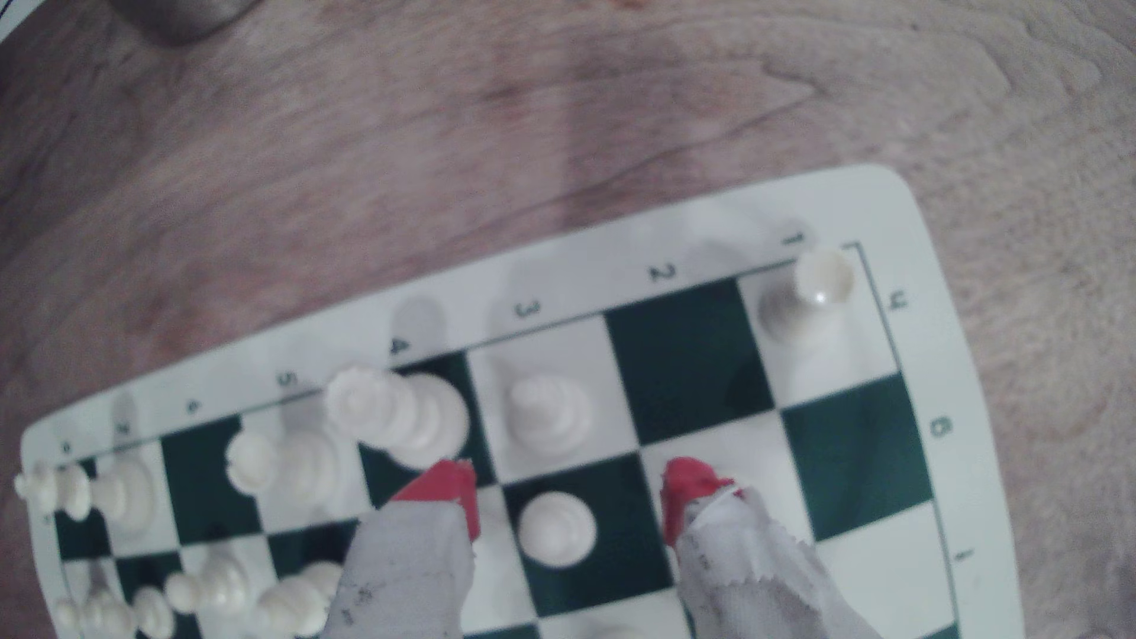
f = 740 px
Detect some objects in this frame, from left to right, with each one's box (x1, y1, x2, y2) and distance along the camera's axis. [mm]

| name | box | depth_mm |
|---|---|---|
| white chess piece | [15, 456, 155, 531] | 180 |
| green white chessboard | [22, 166, 1024, 639] | 183 |
| white chess piece | [164, 554, 251, 615] | 176 |
| white chess piece | [225, 430, 338, 506] | 177 |
| white chess piece | [324, 366, 469, 469] | 173 |
| white chess piece | [508, 375, 592, 456] | 181 |
| white chess piece | [518, 492, 598, 568] | 175 |
| white chess piece | [759, 249, 855, 346] | 174 |

